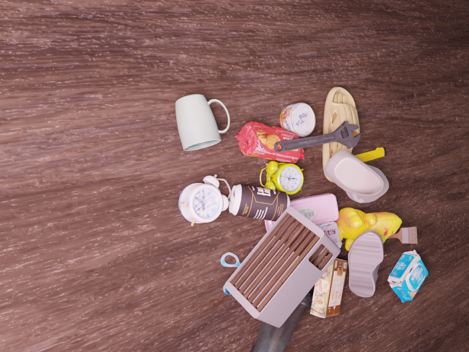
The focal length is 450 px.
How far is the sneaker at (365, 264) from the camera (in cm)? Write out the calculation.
Edge pixels: (372, 230), (355, 295)
True span across the view ≈ 17.9 cm
Span in the image = √((372 - 355)² + (295 - 230)²) = 67 px
Distance from the camera = focal length · true span / span in the image = 450 · 17.9 / 67 = 120.2 cm
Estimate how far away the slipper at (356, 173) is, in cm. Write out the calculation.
Edge pixels: (333, 155), (380, 197)
True span across the view ≈ 16.8 cm
Span in the image = √((380 - 333)² + (197 - 155)²) = 63 px
Distance from the camera = focal length · true span / span in the image = 450 · 16.8 / 63 = 120.0 cm
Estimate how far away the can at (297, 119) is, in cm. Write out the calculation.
Edge pixels: (279, 119), (315, 119)
True span across the view ≈ 9.1 cm
Span in the image = 315 - 279 = 36 px
Distance from the camera = focal length · true span / span in the image = 450 · 9.1 / 36 = 113.8 cm
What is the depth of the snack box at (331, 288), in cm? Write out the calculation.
Edge pixels: (335, 258), (325, 318)
True span across the view ≈ 15.5 cm
Span in the image = √((335 - 325)² + (318 - 258)²) = 61 px
Distance from the camera = focal length · true span / span in the image = 450 · 15.5 / 61 = 114.3 cm
